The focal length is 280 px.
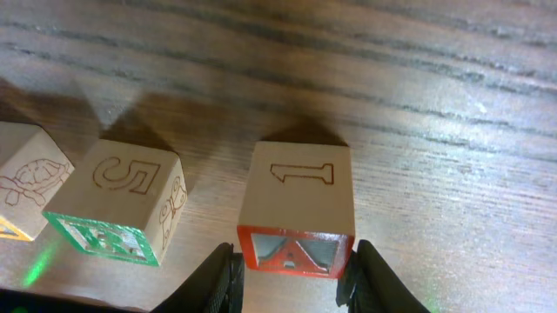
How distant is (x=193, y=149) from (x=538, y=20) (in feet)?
0.317

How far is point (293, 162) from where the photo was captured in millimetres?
87

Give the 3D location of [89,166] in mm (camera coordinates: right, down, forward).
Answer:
(-63, 4, 94)

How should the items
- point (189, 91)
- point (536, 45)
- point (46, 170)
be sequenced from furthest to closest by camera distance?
point (46, 170) > point (189, 91) > point (536, 45)

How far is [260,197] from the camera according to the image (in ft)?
0.264

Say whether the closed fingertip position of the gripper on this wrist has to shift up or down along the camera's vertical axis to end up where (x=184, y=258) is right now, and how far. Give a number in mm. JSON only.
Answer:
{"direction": "down", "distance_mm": 30}

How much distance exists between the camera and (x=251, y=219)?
7.7cm

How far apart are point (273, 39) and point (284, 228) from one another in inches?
1.88

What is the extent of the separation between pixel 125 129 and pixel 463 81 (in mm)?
102

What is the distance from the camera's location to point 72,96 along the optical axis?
0.089 metres

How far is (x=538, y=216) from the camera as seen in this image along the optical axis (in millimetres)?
103

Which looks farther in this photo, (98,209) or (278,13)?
(98,209)

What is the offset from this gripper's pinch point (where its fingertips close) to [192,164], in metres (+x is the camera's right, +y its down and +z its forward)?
(-0.031, -0.031, 0.011)

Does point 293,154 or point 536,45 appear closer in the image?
point 536,45

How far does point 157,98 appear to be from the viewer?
0.280 ft

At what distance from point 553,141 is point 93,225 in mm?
135

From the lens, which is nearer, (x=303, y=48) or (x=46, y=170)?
(x=303, y=48)

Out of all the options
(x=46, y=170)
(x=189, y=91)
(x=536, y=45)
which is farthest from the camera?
(x=46, y=170)

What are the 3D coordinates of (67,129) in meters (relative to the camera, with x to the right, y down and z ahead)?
(-0.075, -0.009, 0.101)

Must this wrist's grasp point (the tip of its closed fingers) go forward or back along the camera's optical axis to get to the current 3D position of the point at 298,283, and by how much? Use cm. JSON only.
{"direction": "forward", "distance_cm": 8.9}

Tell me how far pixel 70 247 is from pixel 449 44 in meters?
0.237

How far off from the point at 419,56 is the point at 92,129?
105 mm

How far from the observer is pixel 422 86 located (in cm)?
7.1

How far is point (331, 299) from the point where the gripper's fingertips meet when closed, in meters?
0.131

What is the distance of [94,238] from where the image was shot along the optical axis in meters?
0.091

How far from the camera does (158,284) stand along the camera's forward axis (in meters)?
0.225

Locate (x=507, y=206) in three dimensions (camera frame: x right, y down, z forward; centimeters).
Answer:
(8.3, 1.8, 10.0)
